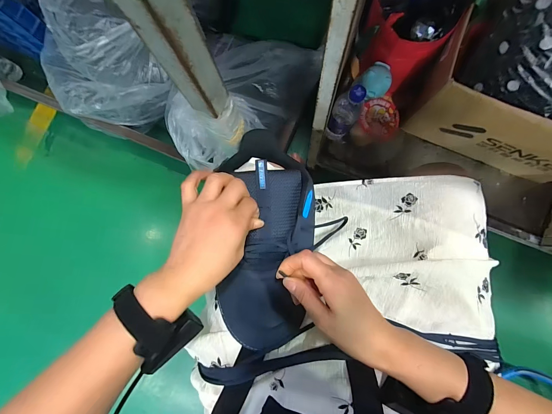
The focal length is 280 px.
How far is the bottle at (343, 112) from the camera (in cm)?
67.1
